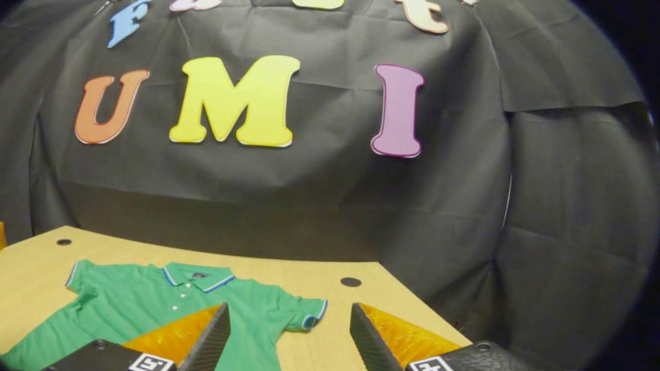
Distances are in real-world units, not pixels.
Straight-line distance, the point at (220, 226) to the point at (309, 297): 329 mm.
Straight-line distance, the point at (159, 293) to the point at (458, 246): 803 mm.
Straight-line distance, the point at (342, 306) to the point at (336, 114): 529 mm.
The camera is separated from the point at (338, 128) by 635 mm.
The point at (309, 297) appears at a camera distance of 482 mm.
As far as I can tell, the point at (342, 306) is 462 mm from the camera.
